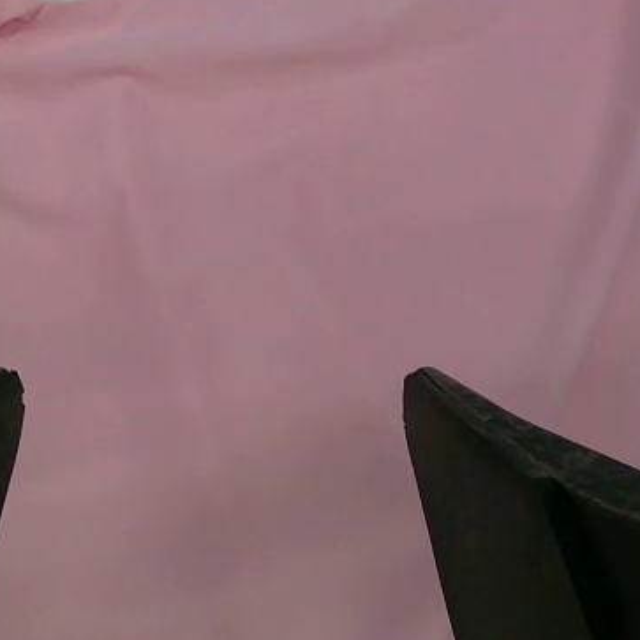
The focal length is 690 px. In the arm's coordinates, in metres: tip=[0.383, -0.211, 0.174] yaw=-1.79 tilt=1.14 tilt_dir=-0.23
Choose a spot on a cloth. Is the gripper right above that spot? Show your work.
Cloth: pixel (478, 136)
Where the gripper would land: (217, 429)
Gap right in the picture: about 0.122 m
Gap up in the picture: about 0.134 m
Picture right, in the arm's axes = (cos(yaw), sin(yaw)) = (cos(-1.79), sin(-1.79)) = (-0.217, -0.976)
Picture up, in the arm's axes = (-sin(yaw), cos(yaw)) = (0.976, -0.217)
Move = gap right * picture right + gap up * picture up = 0.122 * (-0.217, -0.976) + 0.134 * (0.976, -0.217) = (0.104, -0.148) m
New position = tip + move = (0.383, -0.211) + (0.104, -0.148) = (0.487, -0.359) m
Distance to move = sqrt(0.104^2 + (-0.148)^2) = 0.181 m
Lined up (within 0.02 m)? 0.181 >= 0.02, so no
